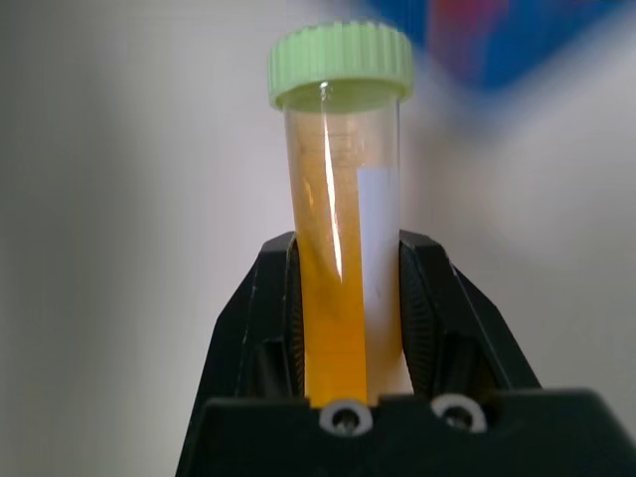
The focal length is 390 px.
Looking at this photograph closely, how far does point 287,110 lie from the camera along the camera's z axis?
0.088 meters

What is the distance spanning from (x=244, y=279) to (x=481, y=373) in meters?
0.045

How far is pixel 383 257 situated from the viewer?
85 mm

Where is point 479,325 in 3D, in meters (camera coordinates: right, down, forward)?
(0.028, 0.015, 0.067)

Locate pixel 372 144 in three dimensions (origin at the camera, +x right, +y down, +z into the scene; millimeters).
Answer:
(12, -20, 84)

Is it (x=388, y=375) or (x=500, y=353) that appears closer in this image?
(x=500, y=353)

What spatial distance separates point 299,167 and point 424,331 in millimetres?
44

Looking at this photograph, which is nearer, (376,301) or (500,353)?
(500,353)

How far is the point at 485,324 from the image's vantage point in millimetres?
67

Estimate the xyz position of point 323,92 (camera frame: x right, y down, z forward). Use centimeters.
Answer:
(0.2, -3.0, 8.2)

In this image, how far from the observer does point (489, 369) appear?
62 mm

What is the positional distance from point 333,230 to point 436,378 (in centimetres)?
3.5

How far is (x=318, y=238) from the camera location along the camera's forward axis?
0.087 meters

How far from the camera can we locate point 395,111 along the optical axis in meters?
0.087

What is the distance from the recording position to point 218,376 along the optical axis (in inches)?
2.40

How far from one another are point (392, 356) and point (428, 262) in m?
0.023

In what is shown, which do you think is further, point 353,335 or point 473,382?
point 353,335

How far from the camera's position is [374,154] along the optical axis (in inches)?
3.30

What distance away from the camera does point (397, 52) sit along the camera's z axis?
0.081 metres
